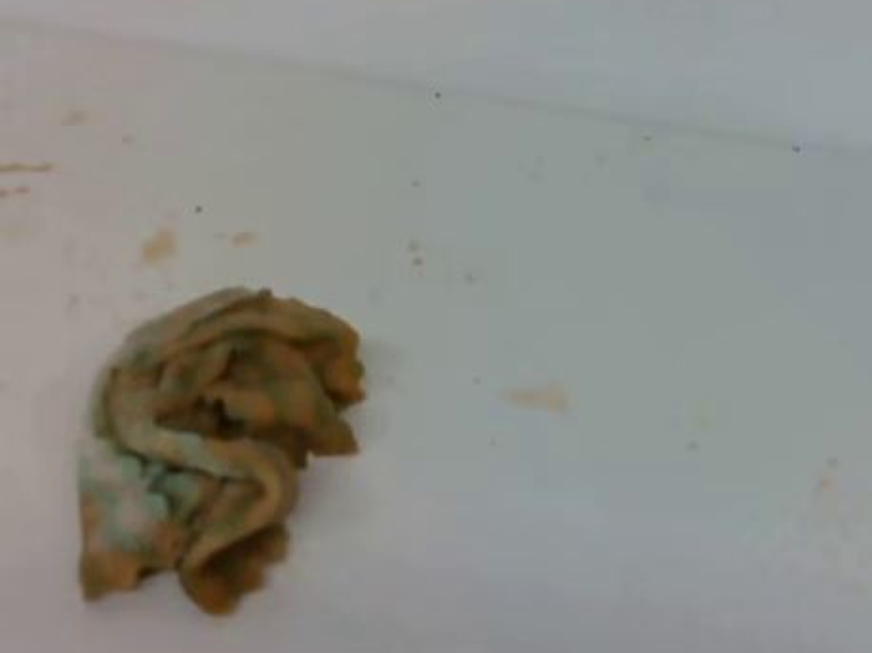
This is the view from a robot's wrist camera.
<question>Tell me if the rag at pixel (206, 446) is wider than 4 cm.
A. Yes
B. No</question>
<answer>A</answer>
